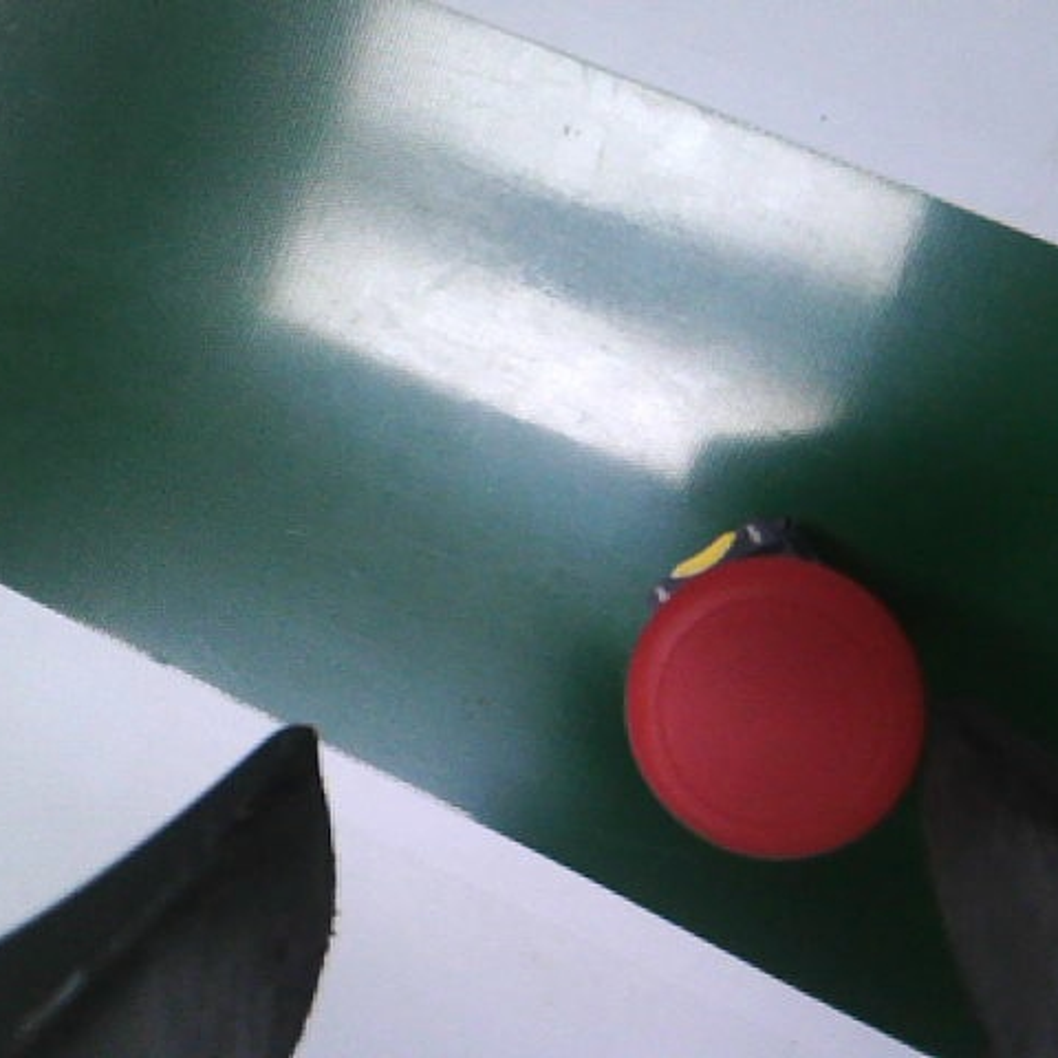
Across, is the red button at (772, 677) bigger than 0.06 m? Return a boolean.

false

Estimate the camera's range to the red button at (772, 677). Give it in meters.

0.142 m

